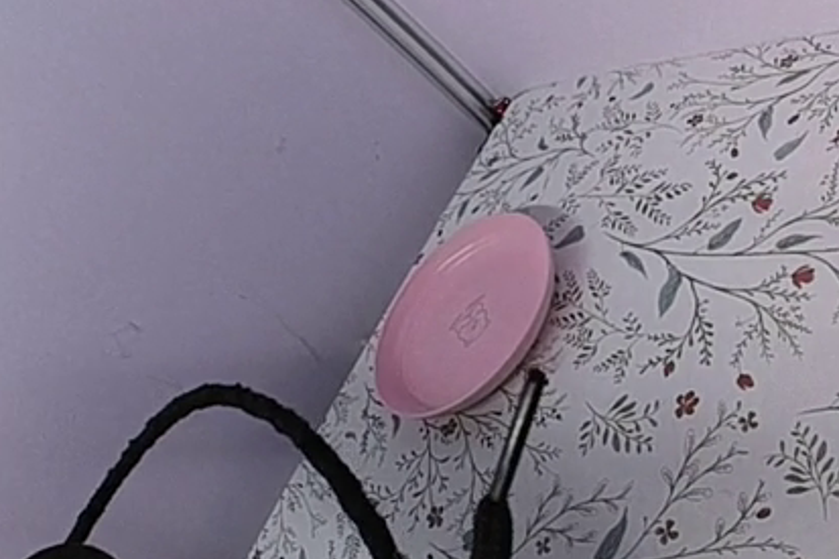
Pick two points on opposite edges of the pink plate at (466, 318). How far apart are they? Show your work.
True span ~ 19.5 cm
Opposite edges: (383, 401), (547, 238)
Apparent span = sqrt((547 - 383)**2 + (401 - 238)**2) = 231 px
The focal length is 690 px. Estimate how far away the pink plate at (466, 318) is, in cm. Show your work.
Distance = focal length * true span / apparent span = 690 * 19.5 / 231 = 58.2 cm
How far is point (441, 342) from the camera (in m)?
0.60
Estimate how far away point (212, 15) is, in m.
0.65
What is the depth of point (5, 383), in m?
0.56
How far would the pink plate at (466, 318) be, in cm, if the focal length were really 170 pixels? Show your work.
Distance = focal length * true span / apparent span = 170 * 19.5 / 231 = 14.4 cm
